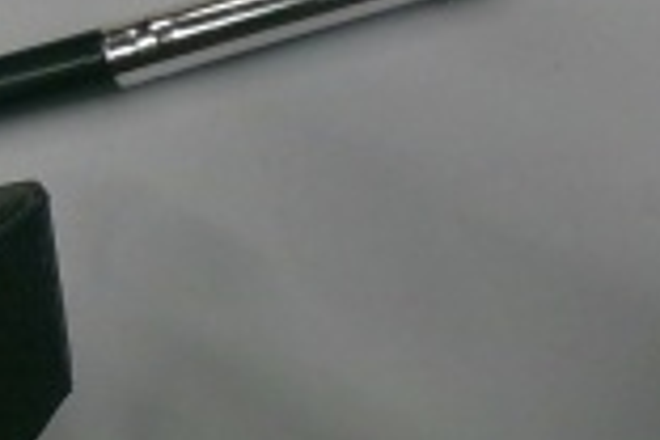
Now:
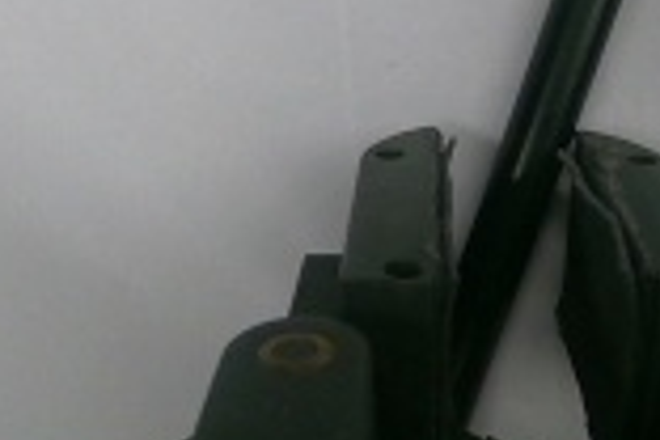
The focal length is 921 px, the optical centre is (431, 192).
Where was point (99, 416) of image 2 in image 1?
out of view
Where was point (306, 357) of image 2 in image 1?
on the gripper
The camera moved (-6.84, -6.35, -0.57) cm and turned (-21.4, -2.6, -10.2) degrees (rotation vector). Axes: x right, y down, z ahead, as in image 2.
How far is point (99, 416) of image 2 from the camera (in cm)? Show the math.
Same point in image 1: out of view, so can't triangulate
Estimated depth ≈ 11.3 cm
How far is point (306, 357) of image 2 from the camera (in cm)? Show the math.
Same point in image 1: it moves with the camera, so can't triangulate
Estimated depth ≈ 7.0 cm
